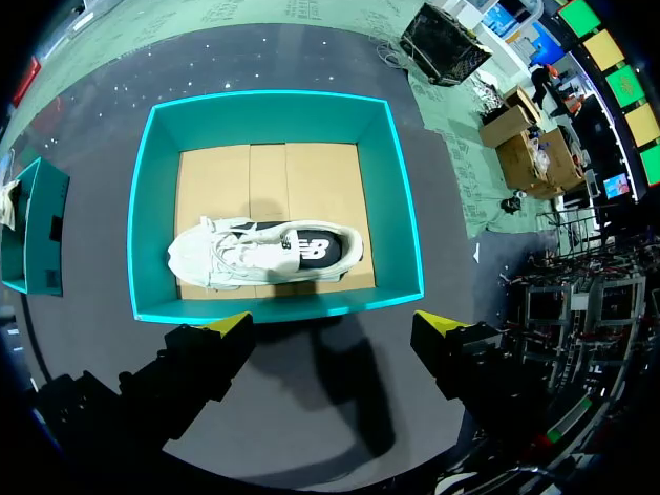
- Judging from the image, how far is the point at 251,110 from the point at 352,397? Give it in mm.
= 538
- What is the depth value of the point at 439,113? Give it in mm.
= 1529
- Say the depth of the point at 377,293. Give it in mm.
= 317
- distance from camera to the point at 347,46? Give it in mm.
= 1398
